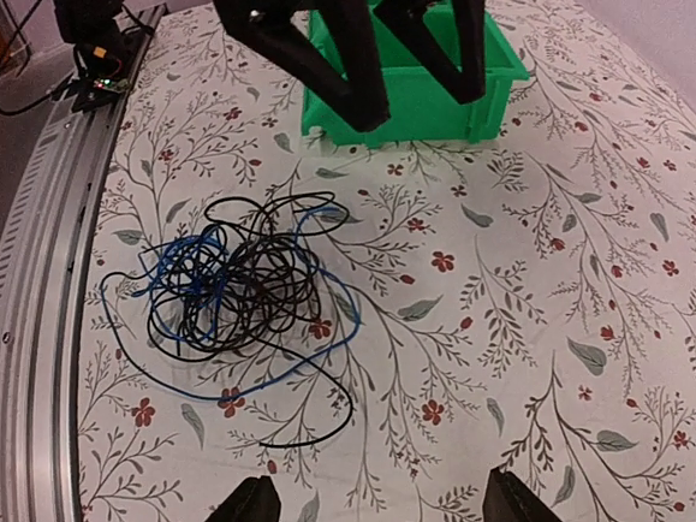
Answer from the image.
- Which direction, right or left, would a camera pan that heads toward the metal rail at pixel (33, 300)?
- Left
- Does the metal rail at pixel (33, 300) lie within pixel columns 0 to width / 2?
- Yes
